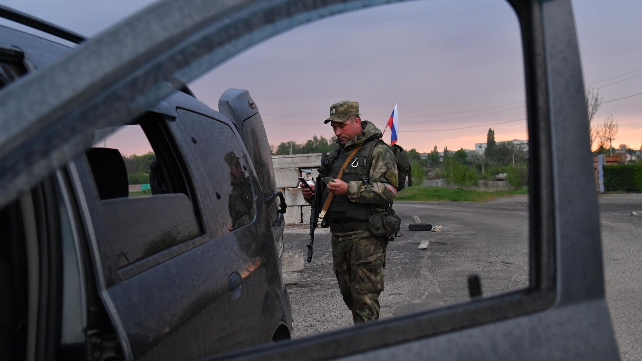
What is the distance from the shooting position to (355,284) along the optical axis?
4035 mm

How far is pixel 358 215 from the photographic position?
13.5 ft

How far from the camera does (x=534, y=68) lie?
3.26 feet

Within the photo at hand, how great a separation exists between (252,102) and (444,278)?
10.4ft

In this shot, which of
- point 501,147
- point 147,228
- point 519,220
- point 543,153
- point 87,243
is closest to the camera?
point 543,153

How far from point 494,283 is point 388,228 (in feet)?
7.89

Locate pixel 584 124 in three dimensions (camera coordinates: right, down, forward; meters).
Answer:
(0.49, -0.10, 0.99)

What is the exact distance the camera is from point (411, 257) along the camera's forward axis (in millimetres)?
7898

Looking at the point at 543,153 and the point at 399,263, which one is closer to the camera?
the point at 543,153

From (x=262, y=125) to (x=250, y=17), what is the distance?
402 centimetres

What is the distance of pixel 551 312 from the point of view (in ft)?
3.12

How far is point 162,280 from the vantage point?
1530 mm

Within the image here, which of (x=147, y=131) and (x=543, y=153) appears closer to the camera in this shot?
(x=543, y=153)

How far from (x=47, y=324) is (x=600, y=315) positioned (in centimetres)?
116

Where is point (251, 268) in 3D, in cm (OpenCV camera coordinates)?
(-27, 34, 209)

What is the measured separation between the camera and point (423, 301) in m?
5.17

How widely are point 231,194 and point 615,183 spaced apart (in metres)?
30.3

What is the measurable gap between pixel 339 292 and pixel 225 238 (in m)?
4.07

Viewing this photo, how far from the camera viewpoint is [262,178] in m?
4.23

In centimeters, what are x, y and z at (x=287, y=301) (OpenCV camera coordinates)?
(-17, 60, 266)

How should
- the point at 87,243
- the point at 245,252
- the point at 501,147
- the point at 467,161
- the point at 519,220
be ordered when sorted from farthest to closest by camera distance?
the point at 467,161 > the point at 519,220 > the point at 501,147 > the point at 245,252 > the point at 87,243

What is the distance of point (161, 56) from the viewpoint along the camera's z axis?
748 mm

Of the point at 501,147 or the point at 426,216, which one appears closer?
the point at 501,147
